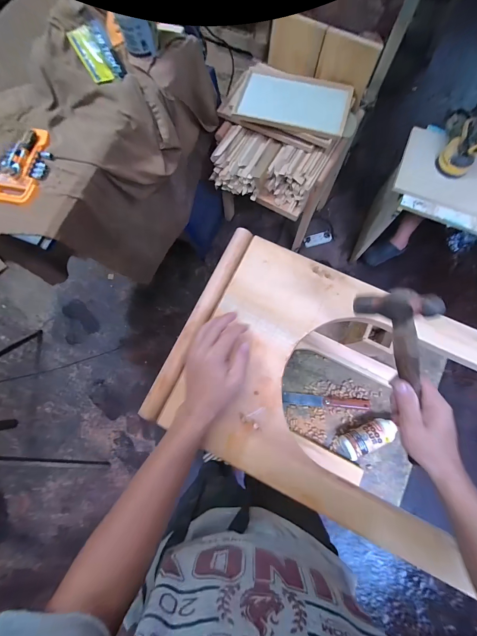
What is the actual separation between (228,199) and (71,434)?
1.534 meters

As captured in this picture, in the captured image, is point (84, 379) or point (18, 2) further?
point (18, 2)

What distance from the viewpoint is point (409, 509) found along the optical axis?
82.6 centimetres

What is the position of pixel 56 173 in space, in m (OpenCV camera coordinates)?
(-0.524, -0.416, 0.787)

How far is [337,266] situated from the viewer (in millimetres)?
1582

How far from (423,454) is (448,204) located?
116.7 cm

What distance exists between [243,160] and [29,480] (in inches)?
70.93

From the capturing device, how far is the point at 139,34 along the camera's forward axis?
829mm

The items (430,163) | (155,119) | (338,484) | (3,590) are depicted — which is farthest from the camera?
(3,590)

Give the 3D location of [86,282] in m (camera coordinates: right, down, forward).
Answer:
(-0.873, -0.203, 1.572)

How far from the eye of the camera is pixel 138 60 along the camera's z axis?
87.5 centimetres

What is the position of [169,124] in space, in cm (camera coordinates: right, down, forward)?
(-23.1, -64.6, 91.3)

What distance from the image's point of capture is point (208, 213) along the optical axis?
1557 mm

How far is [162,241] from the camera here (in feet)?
4.129

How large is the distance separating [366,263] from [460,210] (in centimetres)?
46.4

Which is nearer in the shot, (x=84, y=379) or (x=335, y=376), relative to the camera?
(x=335, y=376)

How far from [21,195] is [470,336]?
1088 millimetres

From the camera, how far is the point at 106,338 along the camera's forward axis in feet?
5.071

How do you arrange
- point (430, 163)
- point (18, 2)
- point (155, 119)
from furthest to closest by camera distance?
1. point (18, 2)
2. point (430, 163)
3. point (155, 119)

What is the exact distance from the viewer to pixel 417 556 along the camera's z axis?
403 mm

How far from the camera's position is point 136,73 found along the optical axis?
33.56 inches

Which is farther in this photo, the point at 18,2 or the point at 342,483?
the point at 18,2

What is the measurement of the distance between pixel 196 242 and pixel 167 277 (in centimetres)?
27.6
